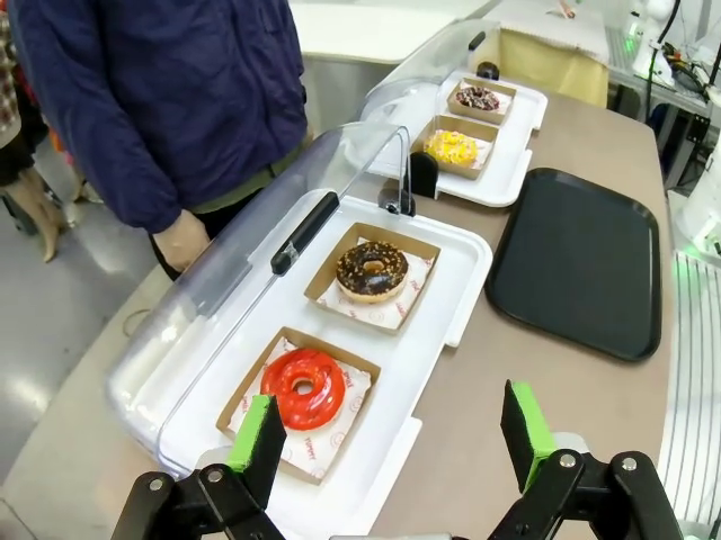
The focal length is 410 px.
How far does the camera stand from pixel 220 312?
0.965 feet

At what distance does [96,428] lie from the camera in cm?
126.1

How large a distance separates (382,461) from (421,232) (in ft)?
1.056

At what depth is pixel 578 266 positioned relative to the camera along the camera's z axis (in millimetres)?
546

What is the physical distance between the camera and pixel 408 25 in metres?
1.243

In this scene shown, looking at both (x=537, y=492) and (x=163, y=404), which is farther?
(x=163, y=404)

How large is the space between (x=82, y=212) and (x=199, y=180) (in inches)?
82.52

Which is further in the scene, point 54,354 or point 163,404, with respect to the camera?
point 54,354

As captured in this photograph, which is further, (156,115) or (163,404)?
(156,115)

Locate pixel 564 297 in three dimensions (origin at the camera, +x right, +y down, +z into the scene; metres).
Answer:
(0.281, 0.030, 0.513)

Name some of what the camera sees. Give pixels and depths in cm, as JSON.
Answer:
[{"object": "white paper liner", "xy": [397, 316], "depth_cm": 50.2}]

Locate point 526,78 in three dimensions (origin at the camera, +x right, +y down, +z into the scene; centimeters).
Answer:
(80.2, -95.5, 170.0)

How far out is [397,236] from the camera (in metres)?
0.558

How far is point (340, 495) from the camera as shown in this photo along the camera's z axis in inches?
14.56

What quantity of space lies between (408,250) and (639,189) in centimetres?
50.6

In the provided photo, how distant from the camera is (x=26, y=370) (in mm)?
1456

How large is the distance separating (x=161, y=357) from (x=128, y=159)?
1.251ft

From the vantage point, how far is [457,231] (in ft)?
1.837
